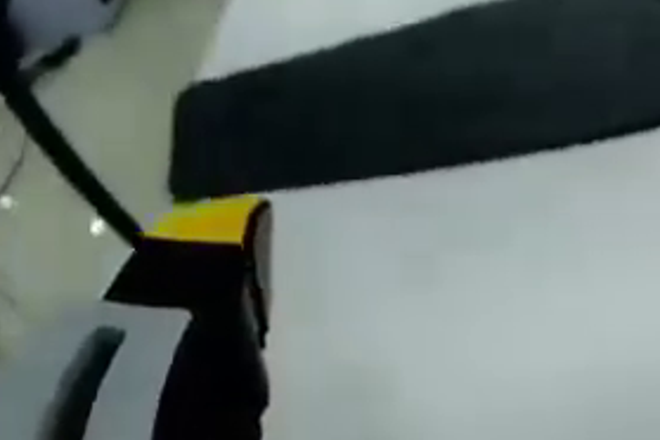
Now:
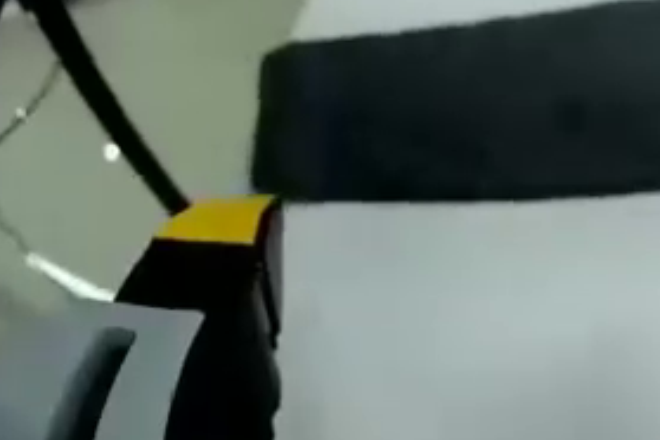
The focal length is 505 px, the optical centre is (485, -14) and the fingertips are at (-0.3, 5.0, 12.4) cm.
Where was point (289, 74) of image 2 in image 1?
[198, 105]
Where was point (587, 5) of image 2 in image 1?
[436, 16]
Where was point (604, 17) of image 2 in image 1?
[449, 24]
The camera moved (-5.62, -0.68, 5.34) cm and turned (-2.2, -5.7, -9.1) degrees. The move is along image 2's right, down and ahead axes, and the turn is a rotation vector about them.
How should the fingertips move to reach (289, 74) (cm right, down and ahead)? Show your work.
Same point in image 1: (198, 105)
Lens distortion: too large to triangulate
Depth by eye ≈ 22.0 cm
Right of the camera ≈ -9.1 cm
Down from the camera ≈ 4.1 cm
From the fingertips = (right, down, depth) − fingertips = (-9.1, 4.1, 22.0) − (-0.3, 5.0, 12.4) = (-8.8, -0.9, 9.6) cm
Between the fingers? no
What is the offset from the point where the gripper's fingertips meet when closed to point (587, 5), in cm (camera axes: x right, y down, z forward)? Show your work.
Same point in image 1: (436, 16)
Lens distortion: small
With the camera's turn undone = (436, 16) rotated by (2.2, 5.7, 9.1) degrees = (484, -8)
Shift in x = 484 − 587 = -103 px
Pixels from centre = 484 − 485 = -1 px
Depth = (focal length × move right − pixels from centre × move ahead) / shift = (505 × (-5.62) − (-1) × 5.34) / (-103) = (-2838.1 − (-5.34)) / (-103) = -2832.76 / (-103) = 27.5 cm
Right of the camera = (x − centre x) × depth / focal length = (587 − 485) × 27.5 / 505 = 5.6 cm
Down from the camera = (y − centre y) × depth / focal length = (5 − (-14)) × 27.5 / 505 = 1.0 cm
From the fingertips = (right, down, depth) − fingertips = (5.6, 1.0, 27.5) − (-0.3, 5.0, 12.4) = (5.9, -4.0, 15.1) cm
Between the fingers? no
